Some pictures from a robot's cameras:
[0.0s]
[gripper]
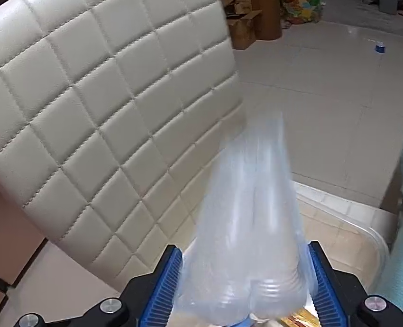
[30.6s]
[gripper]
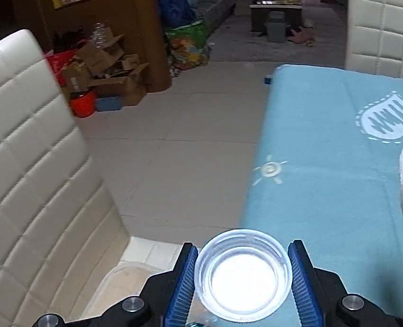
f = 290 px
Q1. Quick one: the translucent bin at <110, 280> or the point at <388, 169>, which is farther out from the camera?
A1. the translucent bin at <110, 280>

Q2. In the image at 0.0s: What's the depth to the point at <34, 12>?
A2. 23.7 centimeters

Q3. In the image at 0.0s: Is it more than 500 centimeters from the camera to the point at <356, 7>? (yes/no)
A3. no

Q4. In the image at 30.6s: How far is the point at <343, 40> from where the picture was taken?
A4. 285.1 centimeters

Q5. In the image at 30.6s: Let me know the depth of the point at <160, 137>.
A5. 176.3 centimeters

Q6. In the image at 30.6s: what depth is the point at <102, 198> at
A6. 54.2 centimeters

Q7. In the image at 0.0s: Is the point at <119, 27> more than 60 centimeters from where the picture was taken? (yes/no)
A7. no

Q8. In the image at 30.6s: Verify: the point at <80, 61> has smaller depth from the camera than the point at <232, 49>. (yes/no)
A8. yes

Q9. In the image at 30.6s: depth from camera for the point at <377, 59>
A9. 53.9 centimeters

